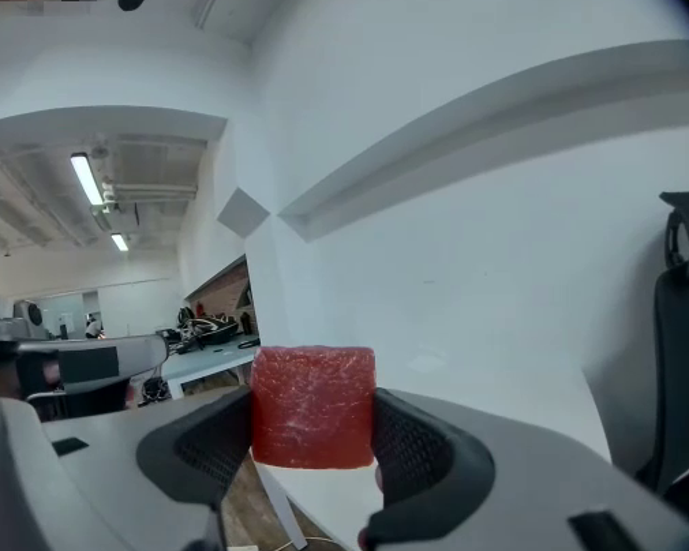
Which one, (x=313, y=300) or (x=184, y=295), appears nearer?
(x=313, y=300)

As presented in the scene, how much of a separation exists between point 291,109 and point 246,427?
44.20 inches

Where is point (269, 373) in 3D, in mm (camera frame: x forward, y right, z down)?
(86, -34, 46)

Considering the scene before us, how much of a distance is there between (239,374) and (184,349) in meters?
1.00

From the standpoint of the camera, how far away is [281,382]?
0.09 metres

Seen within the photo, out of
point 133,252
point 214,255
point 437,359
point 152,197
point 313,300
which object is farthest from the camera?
point 133,252

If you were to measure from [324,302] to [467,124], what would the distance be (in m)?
0.91

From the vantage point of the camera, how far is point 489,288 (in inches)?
21.44

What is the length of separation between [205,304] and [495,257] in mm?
3950

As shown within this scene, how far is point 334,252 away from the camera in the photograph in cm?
93.1

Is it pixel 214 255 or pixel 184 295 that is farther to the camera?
pixel 184 295

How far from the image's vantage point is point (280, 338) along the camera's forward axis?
1.00 meters

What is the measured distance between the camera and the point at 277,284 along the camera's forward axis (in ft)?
3.13

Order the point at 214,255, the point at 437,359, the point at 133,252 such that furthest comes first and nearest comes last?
the point at 133,252, the point at 214,255, the point at 437,359

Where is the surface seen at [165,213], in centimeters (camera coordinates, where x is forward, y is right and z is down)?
(307.4, -342.9, -127.3)

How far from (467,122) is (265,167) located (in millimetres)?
893

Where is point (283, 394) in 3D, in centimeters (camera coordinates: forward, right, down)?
(8.3, -2.7, 5.5)

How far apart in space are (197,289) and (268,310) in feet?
9.30

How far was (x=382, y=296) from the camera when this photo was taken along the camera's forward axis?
789 millimetres

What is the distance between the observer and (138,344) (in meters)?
0.10

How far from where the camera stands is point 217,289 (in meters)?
2.42

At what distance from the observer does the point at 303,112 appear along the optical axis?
0.74 m

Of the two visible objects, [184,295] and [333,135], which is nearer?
[333,135]
